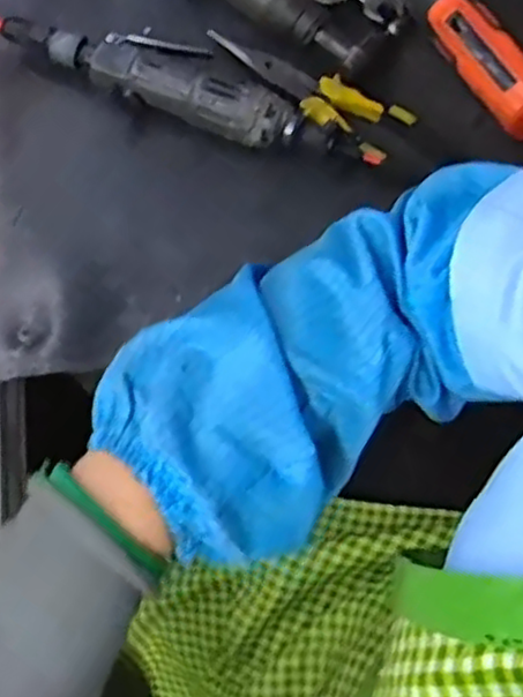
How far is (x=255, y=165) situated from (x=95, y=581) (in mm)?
329

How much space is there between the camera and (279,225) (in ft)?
1.708

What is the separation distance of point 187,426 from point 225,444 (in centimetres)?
1.8

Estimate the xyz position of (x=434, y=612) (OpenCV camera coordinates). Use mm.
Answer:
(65, 100, 324)

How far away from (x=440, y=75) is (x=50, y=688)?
46.4 cm

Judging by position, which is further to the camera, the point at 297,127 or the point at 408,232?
the point at 297,127

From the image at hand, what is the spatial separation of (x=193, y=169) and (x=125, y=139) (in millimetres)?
56

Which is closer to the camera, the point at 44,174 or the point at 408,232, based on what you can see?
the point at 408,232

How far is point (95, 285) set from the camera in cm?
51.7

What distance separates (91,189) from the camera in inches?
20.96

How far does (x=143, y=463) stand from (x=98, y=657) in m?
0.071

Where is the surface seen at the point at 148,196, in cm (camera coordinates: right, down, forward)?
(-8.1, -10.9, 53.2)

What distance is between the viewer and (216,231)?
0.520 metres

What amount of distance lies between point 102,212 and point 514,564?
349mm

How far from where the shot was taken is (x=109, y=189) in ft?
1.748

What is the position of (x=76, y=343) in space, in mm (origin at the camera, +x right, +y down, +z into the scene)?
(-124, -5, 505)

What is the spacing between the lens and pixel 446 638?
0.316 metres

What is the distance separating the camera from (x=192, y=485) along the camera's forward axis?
0.314 metres

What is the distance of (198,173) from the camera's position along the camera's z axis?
53.6 centimetres

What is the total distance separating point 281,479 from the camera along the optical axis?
335 millimetres
